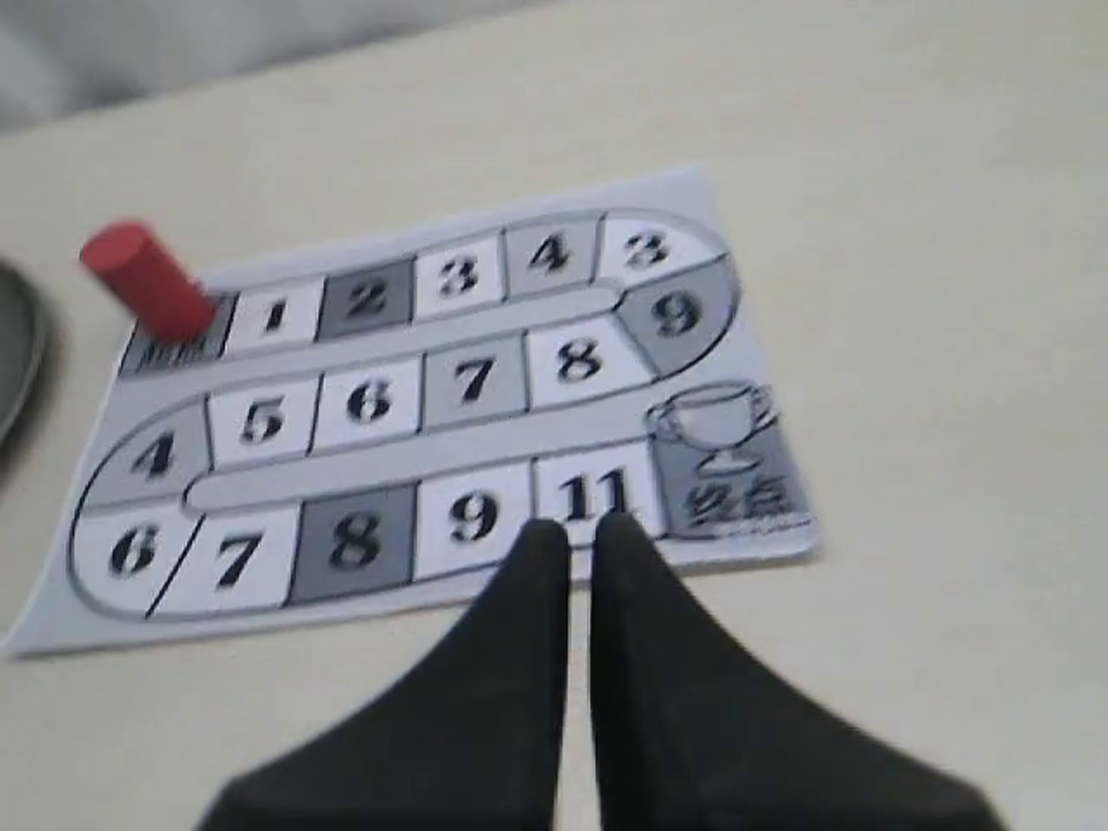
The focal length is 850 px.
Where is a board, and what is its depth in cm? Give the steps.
Position in the image: (433, 399)
Edges: (88, 450), (764, 360)
Size in the image = sqrt((764 - 88)^2 + (450 - 360)^2) = 682 px
True size: about 29.4 cm
Depth = focal length * true size / size in the image = 850 * 29.4 / 682 = 36.6 cm
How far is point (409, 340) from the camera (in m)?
0.38
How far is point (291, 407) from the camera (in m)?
0.37
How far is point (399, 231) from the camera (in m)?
0.44
